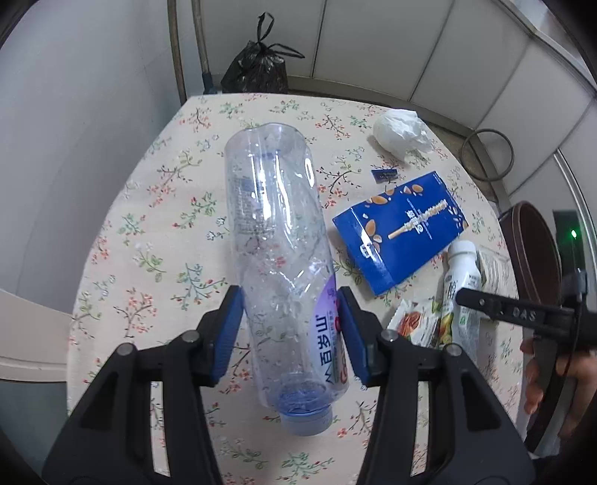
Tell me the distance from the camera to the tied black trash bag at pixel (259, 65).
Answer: 483 mm
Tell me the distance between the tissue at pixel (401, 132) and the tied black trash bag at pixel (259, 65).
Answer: 479 mm
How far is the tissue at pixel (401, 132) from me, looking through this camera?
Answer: 249 mm
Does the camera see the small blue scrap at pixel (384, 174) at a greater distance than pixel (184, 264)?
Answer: Yes
